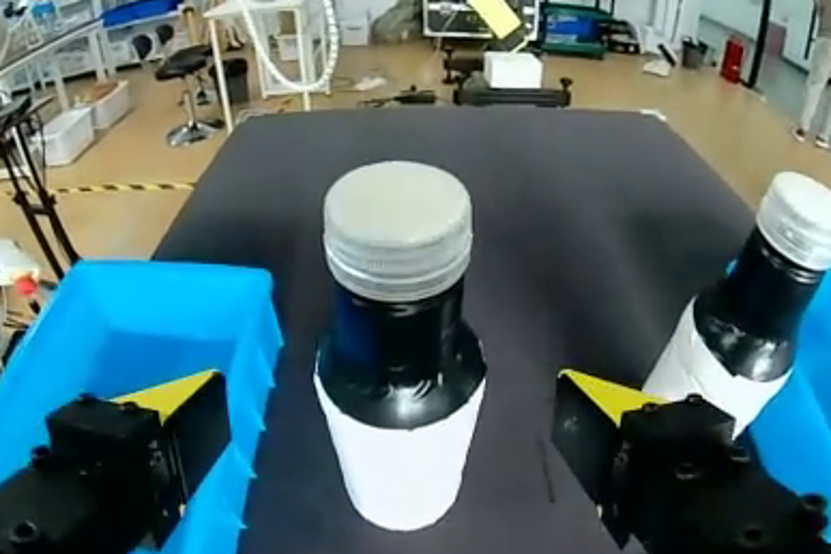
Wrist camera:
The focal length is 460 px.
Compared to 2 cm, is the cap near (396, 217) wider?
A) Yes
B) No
A)
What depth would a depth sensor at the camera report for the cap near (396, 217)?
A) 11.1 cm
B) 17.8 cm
A)
